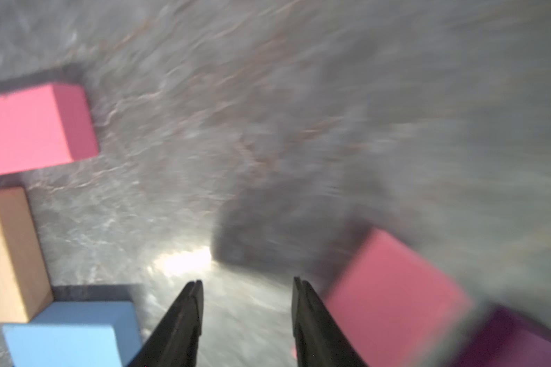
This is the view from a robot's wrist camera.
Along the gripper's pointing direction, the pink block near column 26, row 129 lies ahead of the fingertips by 0.022 m.
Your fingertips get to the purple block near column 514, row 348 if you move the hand 0.098 m to the right, 0.006 m down and 0.013 m back.
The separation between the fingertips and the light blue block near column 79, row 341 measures 0.081 m.
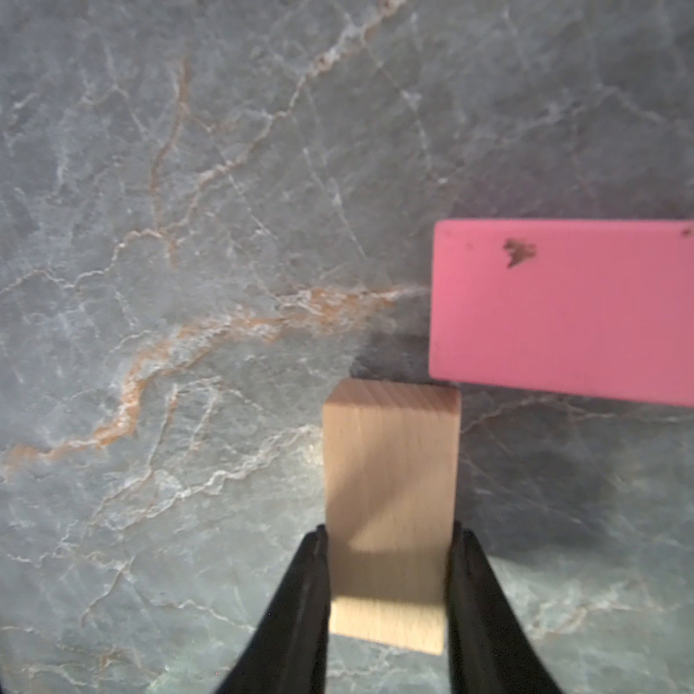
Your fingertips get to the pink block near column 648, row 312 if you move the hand 0.044 m to the right, 0.063 m up and 0.003 m back.
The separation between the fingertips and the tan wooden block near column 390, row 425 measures 0.036 m.
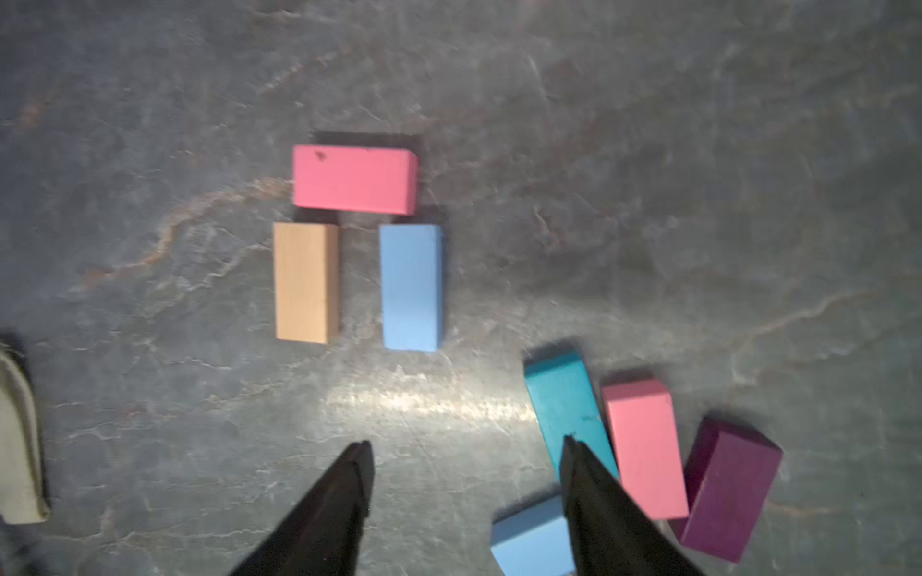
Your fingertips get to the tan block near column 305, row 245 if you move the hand 0.084 m to the left, 0.028 m up and 0.097 m forward.
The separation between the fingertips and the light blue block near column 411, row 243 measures 0.099 m.
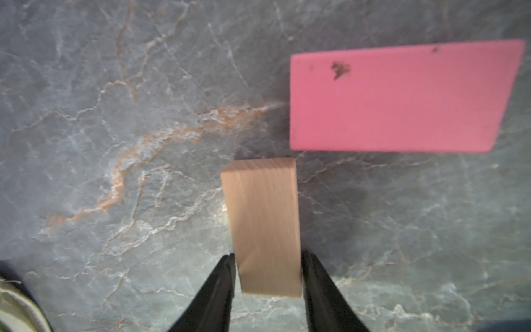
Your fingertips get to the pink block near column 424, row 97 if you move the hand 0.046 m to the right, 0.079 m up and 0.006 m back.
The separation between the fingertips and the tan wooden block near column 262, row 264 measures 0.016 m.
